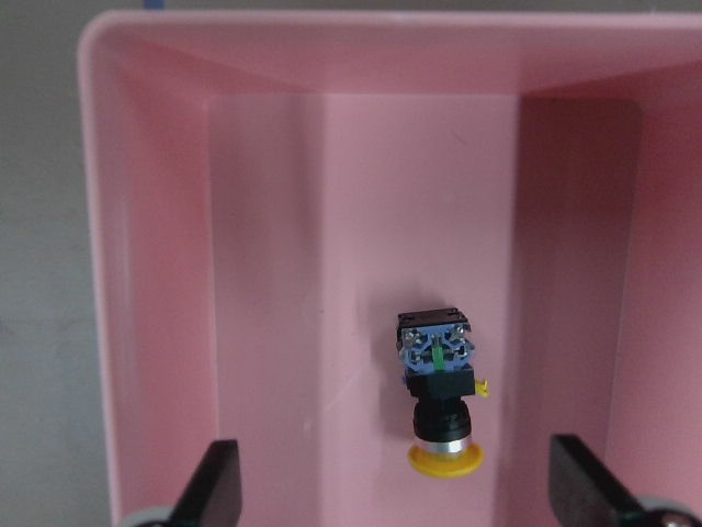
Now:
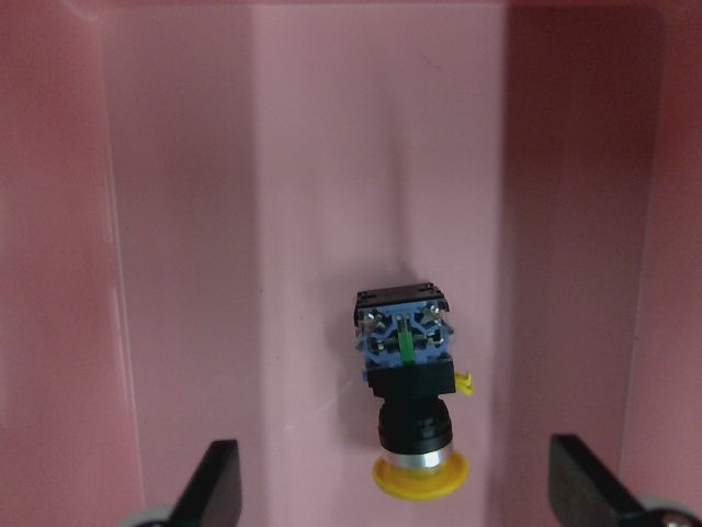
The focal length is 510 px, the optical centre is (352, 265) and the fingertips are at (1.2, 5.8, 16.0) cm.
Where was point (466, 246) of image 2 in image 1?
[484, 280]
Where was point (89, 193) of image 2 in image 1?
[197, 234]
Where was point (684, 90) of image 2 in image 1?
[656, 163]
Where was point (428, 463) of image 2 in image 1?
[452, 449]
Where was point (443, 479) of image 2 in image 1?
[464, 462]
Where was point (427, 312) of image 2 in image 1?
[454, 332]
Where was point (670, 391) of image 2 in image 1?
[644, 397]
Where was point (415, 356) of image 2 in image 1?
[444, 366]
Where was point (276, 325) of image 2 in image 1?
[333, 338]
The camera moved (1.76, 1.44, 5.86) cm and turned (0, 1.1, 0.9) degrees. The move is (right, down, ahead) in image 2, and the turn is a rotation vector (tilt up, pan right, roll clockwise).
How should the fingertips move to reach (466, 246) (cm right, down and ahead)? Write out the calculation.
Same point in image 1: (484, 280)
Lens distortion: small
With the camera's turn undone = (484, 280) rotated by (0, -1.1, -0.9) degrees = (474, 278)
Parallax in y = 278 − 246 = 32 px
Pixels from centre = 278 − 265 = 13 px
Depth = (focal length × move down − pixels from centre × move ahead) / parallax = (510 × 1.44 − 13 × 5.86) / 32 = (734.4 − 76.18) / 32 = 658.22 / 32 = 20.6 cm
Right of the camera = (x − centre x) × depth / focal length = (466 − 352) × 20.6 / 510 = 4.6 cm
Down from the camera = (y − centre y) × depth / focal length = (246 − 265) × 20.6 / 510 = -0.8 cm
From the fingertips = (right, down, depth) − fingertips = (4.6, -0.8, 20.6) − (1.2, 5.8, 16.0) = (3.4, -6.6, 4.6) cm
Is that point where the fingertips would close? no
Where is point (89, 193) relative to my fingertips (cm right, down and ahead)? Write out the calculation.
Same point in image 1: (197, 234)
Lens distortion: small
With the camera's turn undone = (197, 234) rotated by (0, -1.1, -0.9) degrees = (186, 236)
Parallax in x = 186 − 89 = 97 px
Pixels from centre = 186 − 352 = -166 px
Depth = (focal length × move right − pixels from centre × move ahead) / parallax = (510 × 1.76 − (-166) × 5.86) / 97 = (897.6 − (-972.76)) / 97 = 1870.36 / 97 = 19.3 cm
Right of the camera = (x − centre x) × depth / focal length = (89 − 352) × 19.3 / 510 = -10.0 cm
Down from the camera = (y − centre y) × depth / focal length = (193 − 265) × 19.3 / 510 = -2.7 cm
From the fingertips = (right, down, depth) − fingertips = (-10.0, -2.7, 19.3) − (1.2, 5.8, 16.0) = (-11.2, -8.5, 3.3) cm
Is that point where the fingertips would close? no
